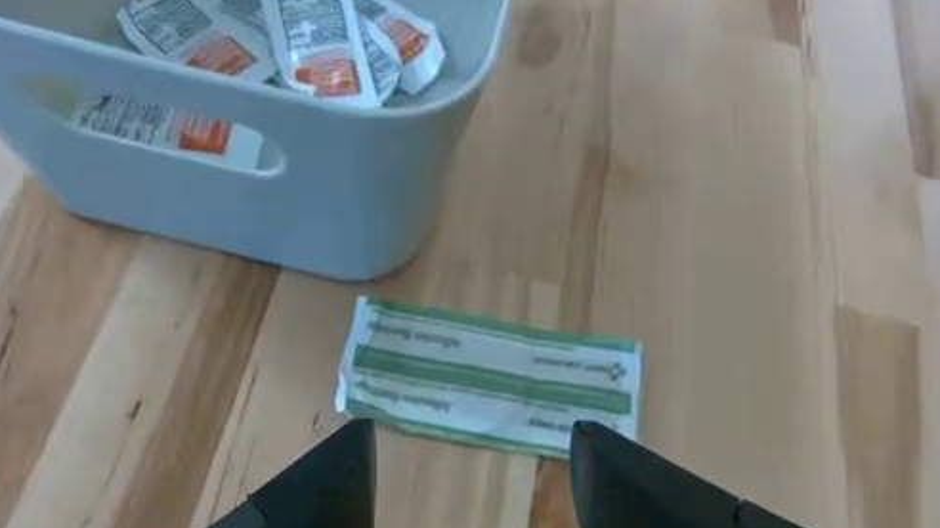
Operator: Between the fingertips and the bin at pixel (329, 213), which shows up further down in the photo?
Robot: the fingertips
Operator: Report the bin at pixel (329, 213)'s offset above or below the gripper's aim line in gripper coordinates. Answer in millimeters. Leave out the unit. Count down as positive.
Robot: -34
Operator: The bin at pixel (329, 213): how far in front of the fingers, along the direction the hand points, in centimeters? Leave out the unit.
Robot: 6.0
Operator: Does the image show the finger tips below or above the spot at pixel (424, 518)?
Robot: above
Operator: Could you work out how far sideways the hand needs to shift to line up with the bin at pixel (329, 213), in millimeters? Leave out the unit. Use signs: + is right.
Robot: -34
